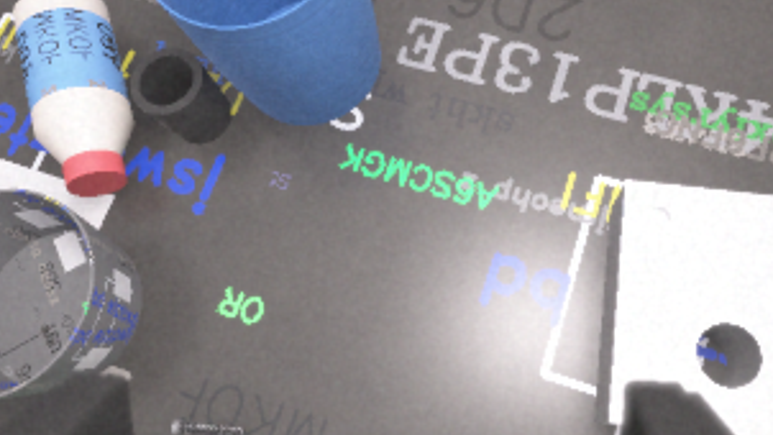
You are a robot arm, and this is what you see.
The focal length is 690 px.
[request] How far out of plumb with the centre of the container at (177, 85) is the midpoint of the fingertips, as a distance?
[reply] 24 cm.
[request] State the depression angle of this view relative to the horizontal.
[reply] 71°.
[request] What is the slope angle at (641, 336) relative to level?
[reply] 0°.
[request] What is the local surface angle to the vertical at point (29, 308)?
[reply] 90°.
